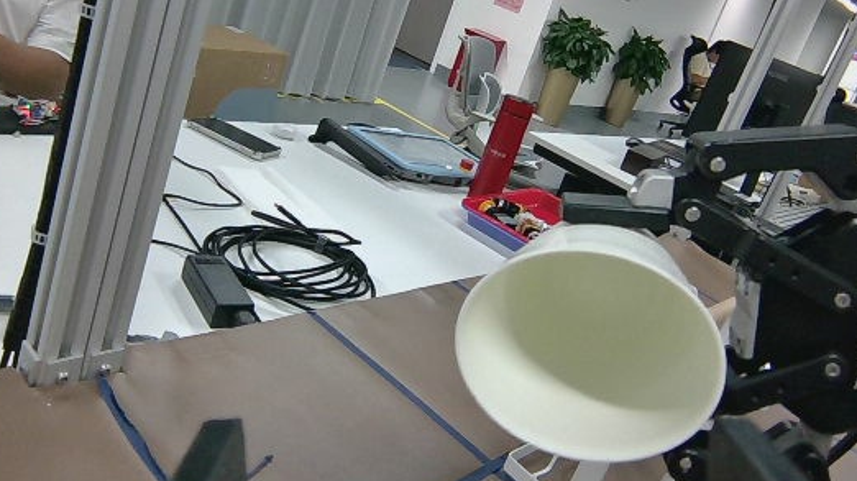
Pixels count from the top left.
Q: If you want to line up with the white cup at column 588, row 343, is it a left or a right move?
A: right
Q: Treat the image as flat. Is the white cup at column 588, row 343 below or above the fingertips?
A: above
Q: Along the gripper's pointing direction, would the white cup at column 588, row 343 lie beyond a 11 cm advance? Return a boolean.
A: true
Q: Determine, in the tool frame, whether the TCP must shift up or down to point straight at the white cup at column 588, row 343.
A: down
